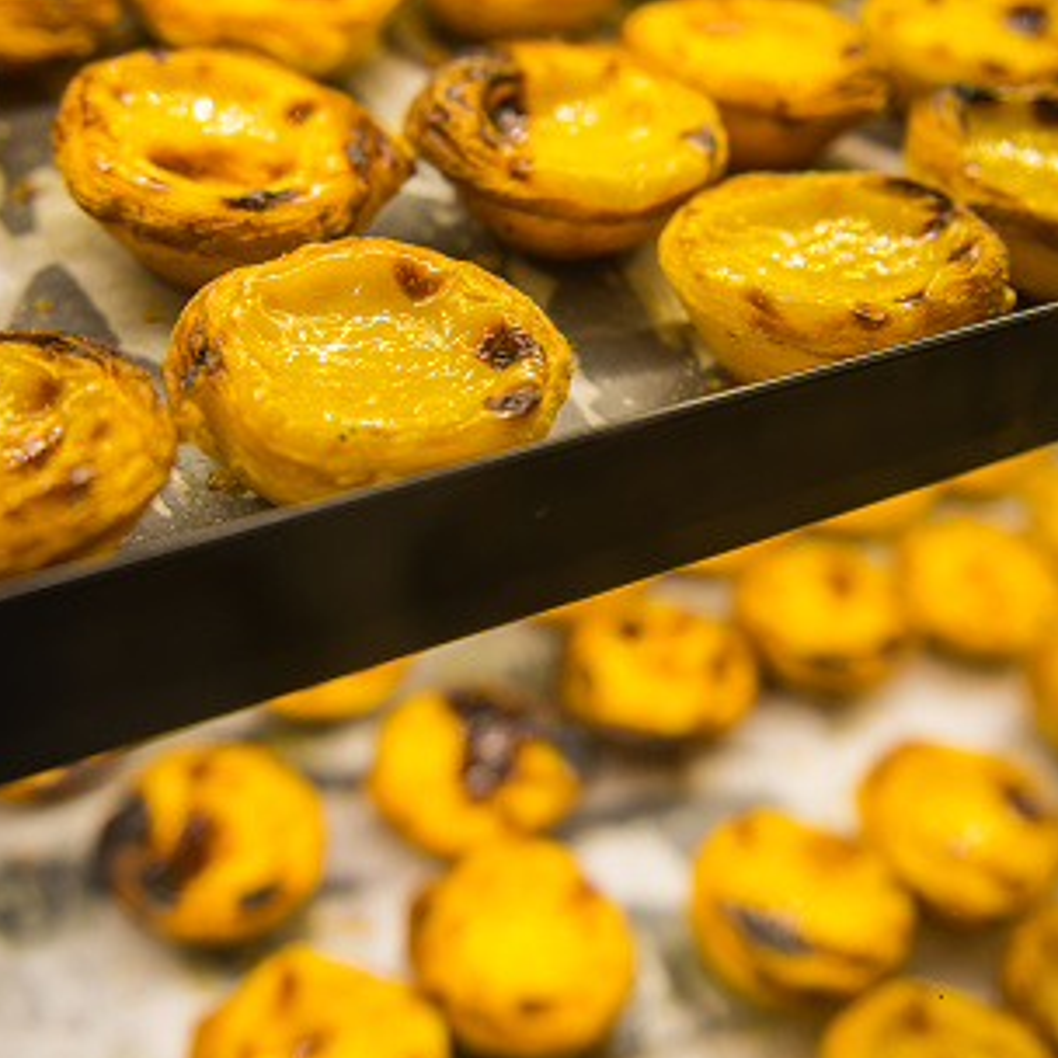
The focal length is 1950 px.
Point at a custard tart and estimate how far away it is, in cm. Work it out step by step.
Location: (360, 367)
Edges: (165, 377), (569, 356)
Size in pixels = sqrt((569 - 165)^2 + (377 - 356)^2) = 405 px
Physical size ≈ 7.5 cm
Depth = focal length * physical size / size in pixels = 1950 * 7.5 / 405 = 36.1 cm
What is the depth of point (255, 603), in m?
0.319
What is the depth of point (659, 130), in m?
0.439
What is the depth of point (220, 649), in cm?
32.1
